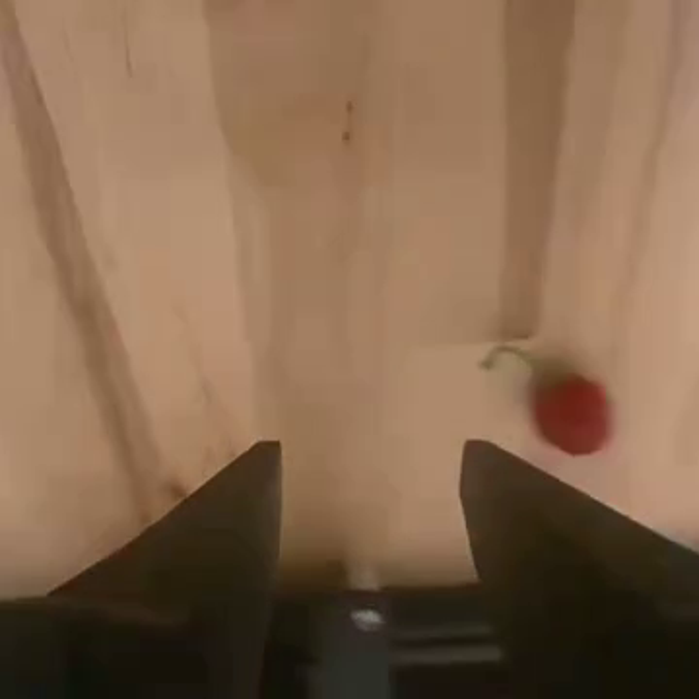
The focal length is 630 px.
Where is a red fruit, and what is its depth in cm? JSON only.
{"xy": [569, 406], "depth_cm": 20.5}
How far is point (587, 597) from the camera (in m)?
0.067
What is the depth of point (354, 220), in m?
0.181
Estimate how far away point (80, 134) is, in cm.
16.7
